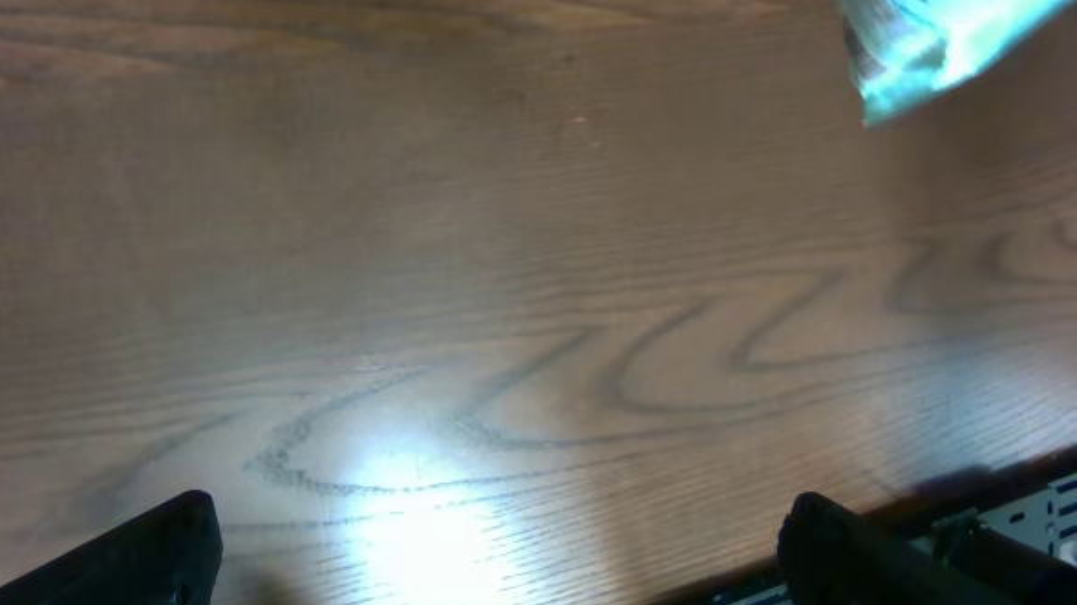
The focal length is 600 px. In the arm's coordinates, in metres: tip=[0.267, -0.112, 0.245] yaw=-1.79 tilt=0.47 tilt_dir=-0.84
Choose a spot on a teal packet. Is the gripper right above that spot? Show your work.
Teal packet: pixel (927, 31)
Going straight down, the gripper lands at: (368, 338)
Error right in the image ≈ 0.128 m
Error up in the image ≈ 0.104 m
Image right, in the arm's axes = (cos(yaw), sin(yaw)) = (cos(-1.79), sin(-1.79)) = (-0.217, -0.976)
Image up, in the arm's axes = (-sin(yaw), cos(yaw)) = (0.976, -0.217)
Move = error right × image right + error up × image up = 0.128 × (-0.217, -0.976) + 0.104 × (0.976, -0.217) = (0.074, -0.147) m
Target = tip + move = (0.267, -0.112) + (0.074, -0.147) = (0.341, -0.259) m
Length of the move = √(0.074² + (-0.147)²) = 0.165 m
Lined up (within 0.02 m)? 0.165 ≥ 0.02, so no
